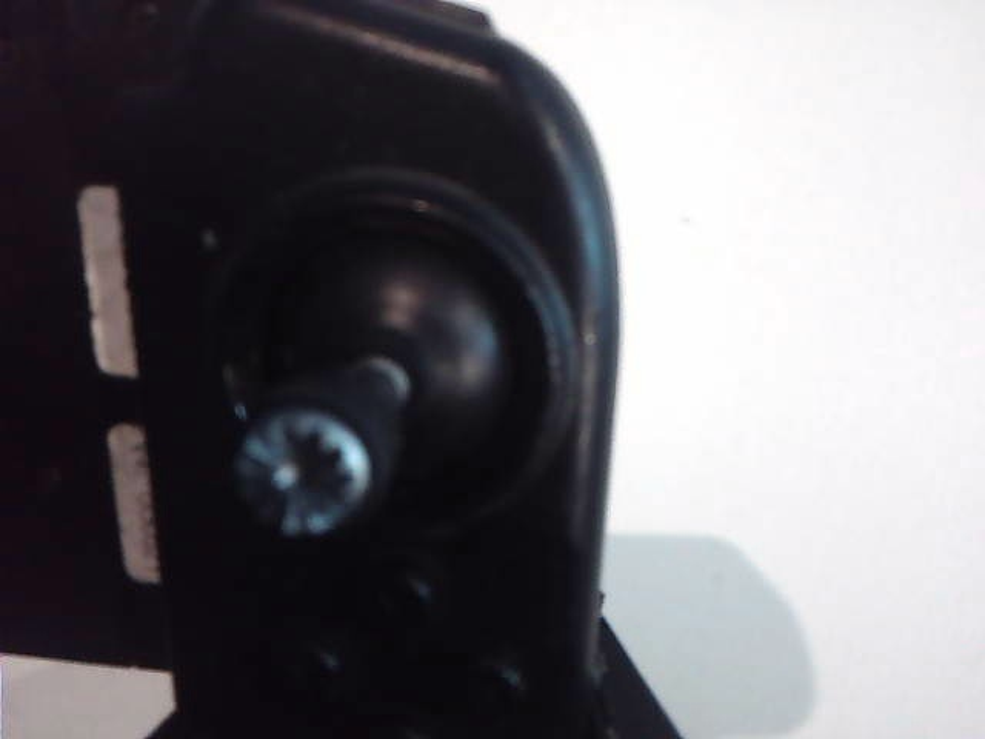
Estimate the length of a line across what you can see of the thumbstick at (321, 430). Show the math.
True span ~ 1.1 cm
Edge pixels: (306, 380), (350, 522)
Apparent span = sqrt((350 - 306)**2 + (522 - 380)**2) = 149 px
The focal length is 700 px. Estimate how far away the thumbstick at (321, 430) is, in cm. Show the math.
Distance from the camera = focal length * true span / apparent span = 700 * 1.1 / 149 = 5.2 cm
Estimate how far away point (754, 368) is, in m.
0.10
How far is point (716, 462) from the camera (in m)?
0.10
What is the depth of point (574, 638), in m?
0.07
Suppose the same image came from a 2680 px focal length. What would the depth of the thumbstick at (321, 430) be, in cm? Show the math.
Distance from the camera = focal length * true span / apparent span = 2680 * 1.1 / 149 = 19.8 cm
